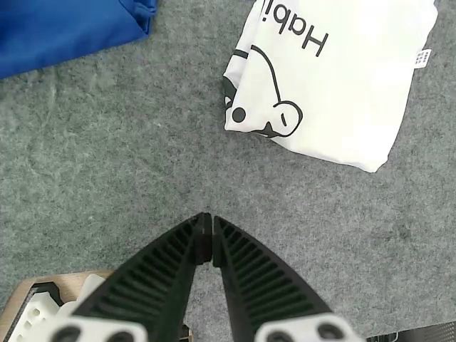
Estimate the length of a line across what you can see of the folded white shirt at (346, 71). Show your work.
Physical span ≈ 14.1 cm
Edges: (238, 42), (409, 88)
Span in the image = √((409 − 238)² + (88 − 42)²) = 177 px
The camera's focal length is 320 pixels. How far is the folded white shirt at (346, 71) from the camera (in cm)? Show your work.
Distance from the camera = focal length × physical span ÷ span in the image = 320 × 14.1 ÷ 177 = 25.5 cm
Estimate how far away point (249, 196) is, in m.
0.270
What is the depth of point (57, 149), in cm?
23.1
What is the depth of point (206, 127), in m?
0.255
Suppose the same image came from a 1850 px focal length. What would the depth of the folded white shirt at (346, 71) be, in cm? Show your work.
Distance from the camera = focal length × physical span ÷ span in the image = 1850 × 14.1 ÷ 177 = 147.4 cm
